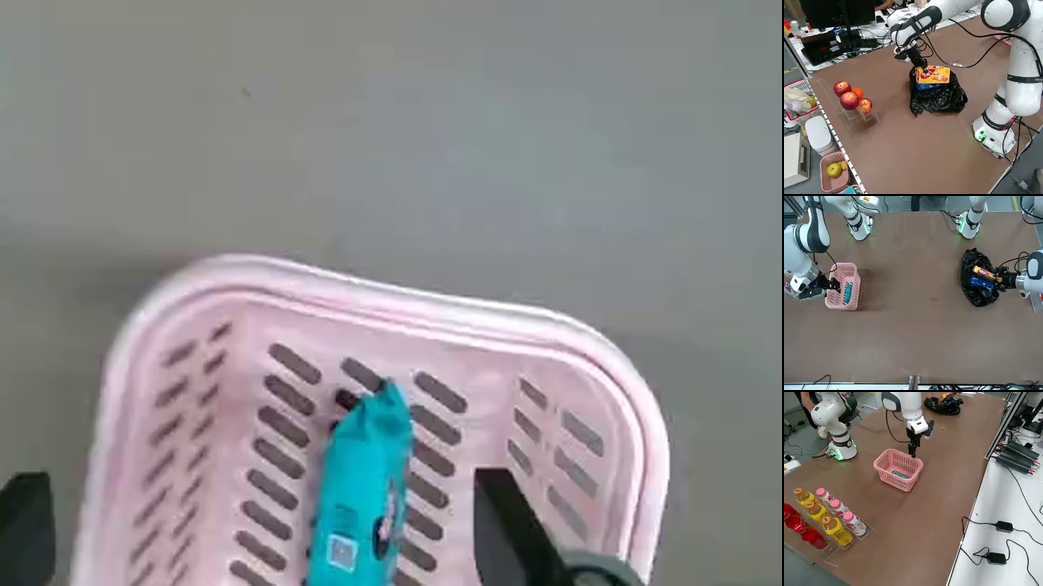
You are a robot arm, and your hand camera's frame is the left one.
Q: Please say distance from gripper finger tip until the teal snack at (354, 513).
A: 21.6 centimeters
